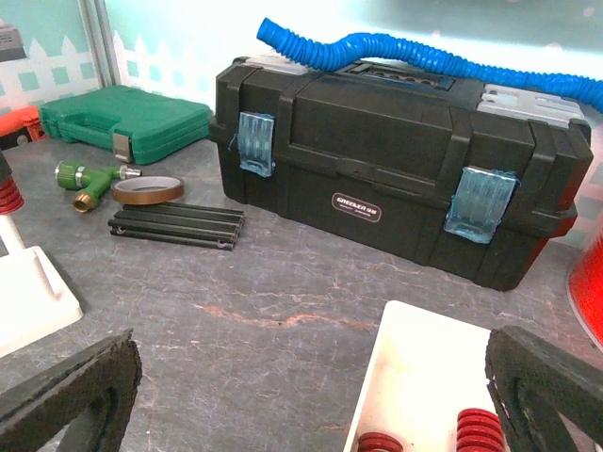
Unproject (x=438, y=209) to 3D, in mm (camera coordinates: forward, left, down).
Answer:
(374, -143, -15)

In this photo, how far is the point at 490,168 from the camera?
0.335m

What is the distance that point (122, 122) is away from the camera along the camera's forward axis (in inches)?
23.33

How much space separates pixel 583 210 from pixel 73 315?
62.4 cm

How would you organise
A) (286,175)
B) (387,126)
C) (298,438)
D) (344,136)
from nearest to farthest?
1. (298,438)
2. (387,126)
3. (344,136)
4. (286,175)

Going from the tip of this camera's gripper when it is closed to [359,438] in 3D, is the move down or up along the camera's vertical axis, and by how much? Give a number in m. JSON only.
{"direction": "down", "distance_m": 0.110}

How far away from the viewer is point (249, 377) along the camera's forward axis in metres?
0.300

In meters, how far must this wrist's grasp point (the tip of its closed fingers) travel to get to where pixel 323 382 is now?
0.228

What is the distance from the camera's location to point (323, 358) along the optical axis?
319mm

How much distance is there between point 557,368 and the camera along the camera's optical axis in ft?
0.221

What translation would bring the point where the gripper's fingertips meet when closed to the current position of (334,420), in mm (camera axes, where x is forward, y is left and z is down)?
(180, -26, 115)

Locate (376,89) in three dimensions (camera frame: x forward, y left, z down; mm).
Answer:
(382, -81, -141)

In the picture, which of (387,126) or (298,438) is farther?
(387,126)

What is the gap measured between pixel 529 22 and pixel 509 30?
0.069 feet

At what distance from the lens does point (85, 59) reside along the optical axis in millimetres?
731

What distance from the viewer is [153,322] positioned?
0.339 m

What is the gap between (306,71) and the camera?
42.0 cm

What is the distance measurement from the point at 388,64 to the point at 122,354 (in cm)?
49.3

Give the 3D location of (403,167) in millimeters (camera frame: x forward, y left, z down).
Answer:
(371, -106, -58)

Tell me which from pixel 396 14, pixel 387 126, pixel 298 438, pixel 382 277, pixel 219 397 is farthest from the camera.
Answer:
pixel 396 14

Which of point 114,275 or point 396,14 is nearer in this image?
point 114,275

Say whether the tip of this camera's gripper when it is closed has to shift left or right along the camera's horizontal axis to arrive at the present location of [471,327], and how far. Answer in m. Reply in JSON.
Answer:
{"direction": "right", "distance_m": 0.125}

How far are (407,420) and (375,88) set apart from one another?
312 millimetres

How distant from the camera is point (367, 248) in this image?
45.2 centimetres

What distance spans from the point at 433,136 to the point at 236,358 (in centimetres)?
27.0

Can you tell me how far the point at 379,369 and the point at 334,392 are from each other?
4.3cm

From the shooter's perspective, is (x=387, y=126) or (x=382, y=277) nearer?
(x=387, y=126)
